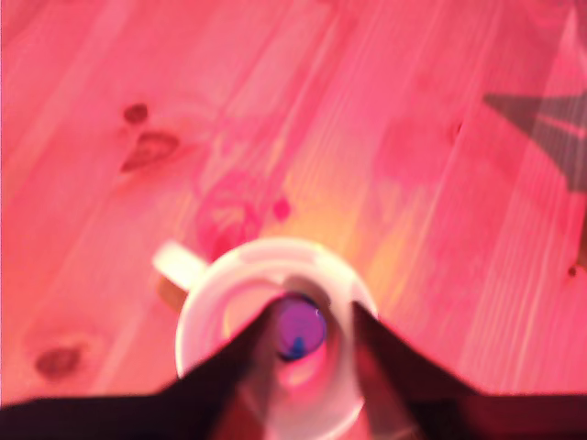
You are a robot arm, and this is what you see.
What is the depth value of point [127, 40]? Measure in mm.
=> 270
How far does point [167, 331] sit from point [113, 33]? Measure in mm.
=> 194
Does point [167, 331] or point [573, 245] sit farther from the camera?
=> point [573, 245]
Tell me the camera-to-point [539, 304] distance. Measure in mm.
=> 261
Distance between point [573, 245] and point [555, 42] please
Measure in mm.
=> 151
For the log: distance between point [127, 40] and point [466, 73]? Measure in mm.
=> 229
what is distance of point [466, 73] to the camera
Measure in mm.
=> 290
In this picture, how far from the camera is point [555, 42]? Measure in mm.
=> 304
